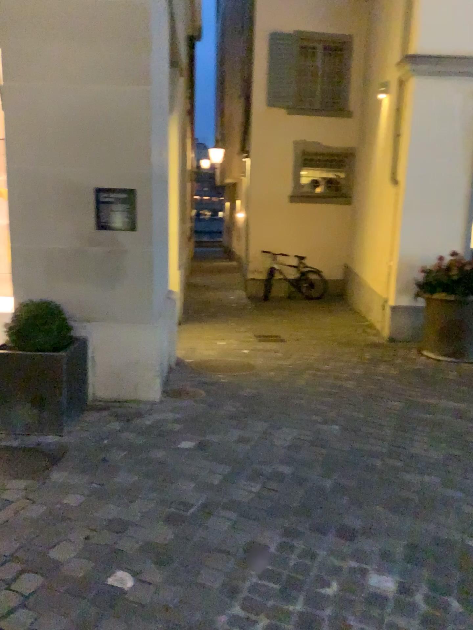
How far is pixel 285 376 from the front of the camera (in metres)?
4.66

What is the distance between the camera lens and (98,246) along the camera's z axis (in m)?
3.57

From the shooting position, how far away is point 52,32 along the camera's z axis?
333 centimetres

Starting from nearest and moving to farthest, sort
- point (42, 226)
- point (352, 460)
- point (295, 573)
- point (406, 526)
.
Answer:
1. point (295, 573)
2. point (406, 526)
3. point (352, 460)
4. point (42, 226)

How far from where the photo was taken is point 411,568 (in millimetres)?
2025

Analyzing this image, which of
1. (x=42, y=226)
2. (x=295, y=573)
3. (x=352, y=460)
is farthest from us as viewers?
(x=42, y=226)

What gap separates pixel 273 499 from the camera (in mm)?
2516

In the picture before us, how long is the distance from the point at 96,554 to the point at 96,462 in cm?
80

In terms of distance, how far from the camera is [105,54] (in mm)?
3348

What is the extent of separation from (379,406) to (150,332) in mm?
1821

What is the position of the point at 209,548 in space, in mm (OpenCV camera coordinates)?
(-105, 972, 2094)

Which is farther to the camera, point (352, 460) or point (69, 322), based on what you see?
point (69, 322)

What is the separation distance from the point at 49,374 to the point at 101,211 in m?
1.14

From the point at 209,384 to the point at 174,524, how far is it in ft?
6.89

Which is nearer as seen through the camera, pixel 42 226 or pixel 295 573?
pixel 295 573

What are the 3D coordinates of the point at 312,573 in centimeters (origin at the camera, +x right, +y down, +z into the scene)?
(29, 101, 197)

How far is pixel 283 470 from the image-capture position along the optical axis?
2.84 meters

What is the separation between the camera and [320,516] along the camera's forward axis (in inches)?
93.8

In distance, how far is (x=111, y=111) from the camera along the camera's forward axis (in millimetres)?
3408

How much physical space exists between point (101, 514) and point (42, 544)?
0.29 meters

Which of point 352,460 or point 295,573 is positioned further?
point 352,460

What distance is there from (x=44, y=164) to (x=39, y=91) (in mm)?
468

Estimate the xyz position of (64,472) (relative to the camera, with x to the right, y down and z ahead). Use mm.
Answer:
(-877, 842, 2654)
